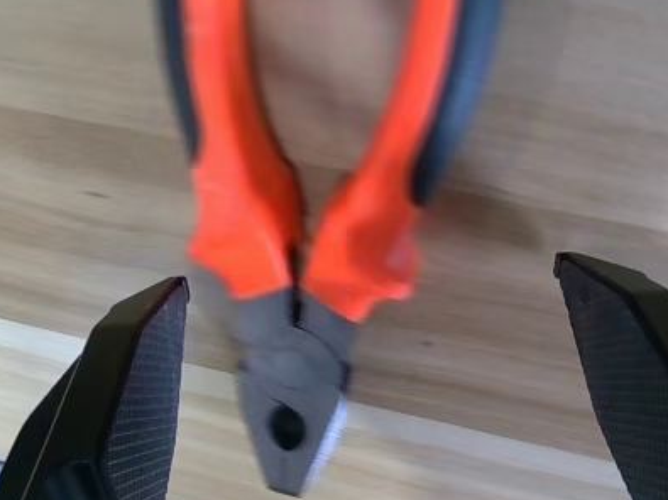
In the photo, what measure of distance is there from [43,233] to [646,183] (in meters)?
0.130

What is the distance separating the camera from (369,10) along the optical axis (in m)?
0.118

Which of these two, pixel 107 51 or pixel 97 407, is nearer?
pixel 97 407

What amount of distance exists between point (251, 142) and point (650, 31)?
70 mm

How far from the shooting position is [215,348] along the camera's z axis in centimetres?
16.1

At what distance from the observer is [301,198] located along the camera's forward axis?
13.4 centimetres

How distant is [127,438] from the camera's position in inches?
3.53

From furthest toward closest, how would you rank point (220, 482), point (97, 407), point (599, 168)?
1. point (220, 482)
2. point (599, 168)
3. point (97, 407)

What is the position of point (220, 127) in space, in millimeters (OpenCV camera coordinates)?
(-20, -21, 115)

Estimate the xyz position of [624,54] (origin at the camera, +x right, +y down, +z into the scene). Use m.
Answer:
(0.050, -0.033, 0.113)

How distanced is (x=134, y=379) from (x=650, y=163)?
0.095 m

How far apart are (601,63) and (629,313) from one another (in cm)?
4.4

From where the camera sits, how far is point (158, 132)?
0.453 feet

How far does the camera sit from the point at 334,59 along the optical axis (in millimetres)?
123

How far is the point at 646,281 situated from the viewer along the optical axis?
10.8 cm

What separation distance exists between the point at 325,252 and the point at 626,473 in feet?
0.201

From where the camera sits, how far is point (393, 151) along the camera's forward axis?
0.367 feet

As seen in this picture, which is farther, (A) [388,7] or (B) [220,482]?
(B) [220,482]

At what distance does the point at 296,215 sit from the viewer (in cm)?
13.1

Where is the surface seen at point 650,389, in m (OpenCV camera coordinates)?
(0.045, 0.020, 0.095)

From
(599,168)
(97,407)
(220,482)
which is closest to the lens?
(97,407)

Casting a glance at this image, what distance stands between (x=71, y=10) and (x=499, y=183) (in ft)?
0.296
